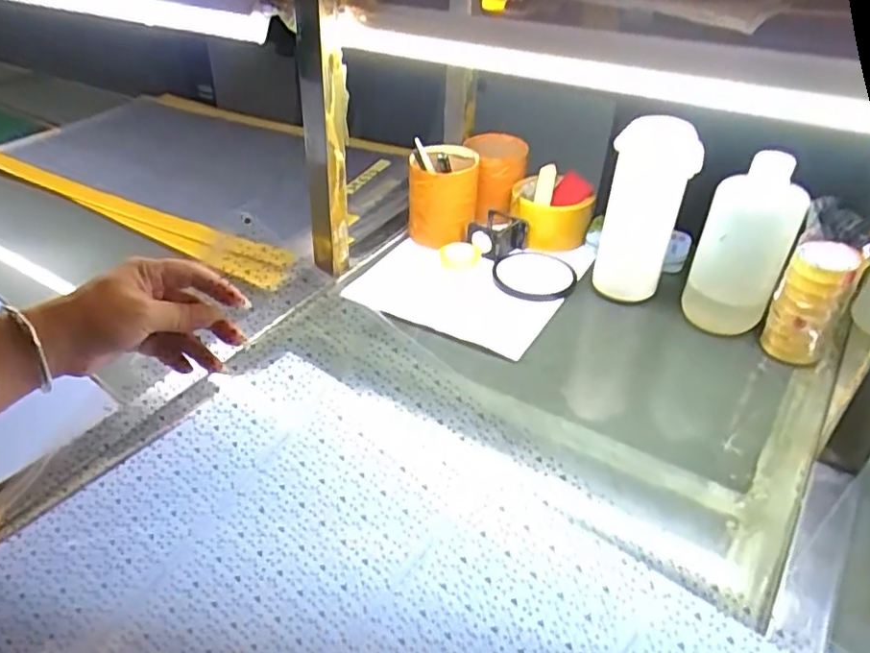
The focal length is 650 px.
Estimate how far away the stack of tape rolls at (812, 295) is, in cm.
58.3
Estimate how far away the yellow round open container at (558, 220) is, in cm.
79.9
